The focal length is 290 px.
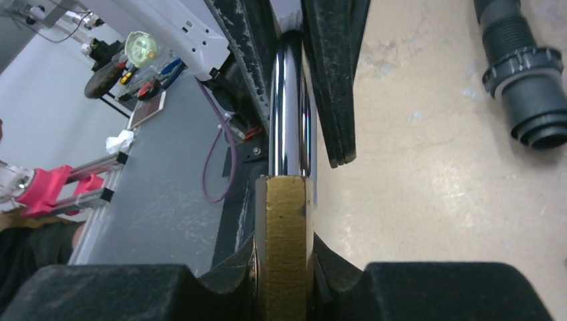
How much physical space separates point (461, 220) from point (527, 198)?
0.208ft

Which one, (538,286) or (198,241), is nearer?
(538,286)

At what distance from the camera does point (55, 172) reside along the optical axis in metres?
0.910

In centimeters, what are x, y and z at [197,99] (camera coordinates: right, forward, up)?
(-23.2, 73.8, 16.5)

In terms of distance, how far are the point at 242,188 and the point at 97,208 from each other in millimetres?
495

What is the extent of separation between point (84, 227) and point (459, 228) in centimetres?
83.7

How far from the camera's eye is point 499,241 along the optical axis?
0.929 feet

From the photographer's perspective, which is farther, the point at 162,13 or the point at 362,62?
the point at 362,62

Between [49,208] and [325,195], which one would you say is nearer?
[325,195]

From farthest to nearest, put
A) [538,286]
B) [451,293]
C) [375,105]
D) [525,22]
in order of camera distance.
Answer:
[375,105] → [525,22] → [538,286] → [451,293]

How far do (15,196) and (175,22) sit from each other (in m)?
0.819

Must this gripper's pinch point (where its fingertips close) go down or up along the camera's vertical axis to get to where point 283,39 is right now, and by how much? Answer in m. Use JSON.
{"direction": "up", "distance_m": 0.070}

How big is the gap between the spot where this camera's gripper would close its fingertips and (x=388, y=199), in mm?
251

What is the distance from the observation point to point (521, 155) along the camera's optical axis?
30.7 centimetres

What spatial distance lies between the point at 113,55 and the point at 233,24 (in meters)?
1.799

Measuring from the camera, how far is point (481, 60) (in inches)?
15.12

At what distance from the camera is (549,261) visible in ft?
0.844

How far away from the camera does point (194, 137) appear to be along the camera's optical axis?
66.0cm

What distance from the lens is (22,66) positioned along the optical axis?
2.100 m

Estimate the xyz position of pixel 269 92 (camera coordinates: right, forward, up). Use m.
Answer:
(-0.005, 0.082, 0.020)

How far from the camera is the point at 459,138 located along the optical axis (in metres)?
0.351

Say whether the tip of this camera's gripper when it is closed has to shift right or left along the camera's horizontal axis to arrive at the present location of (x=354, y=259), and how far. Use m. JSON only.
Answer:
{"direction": "right", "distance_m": 0.082}

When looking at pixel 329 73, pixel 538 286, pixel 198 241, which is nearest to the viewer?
pixel 329 73

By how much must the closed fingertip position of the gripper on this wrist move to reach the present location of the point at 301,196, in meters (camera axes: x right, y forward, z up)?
(0.006, -0.070, 0.028)

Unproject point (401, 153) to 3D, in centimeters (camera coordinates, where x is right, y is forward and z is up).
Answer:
(14.9, 38.3, 1.4)

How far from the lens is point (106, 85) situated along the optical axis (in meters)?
1.638

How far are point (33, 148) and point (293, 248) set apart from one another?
9.021 feet
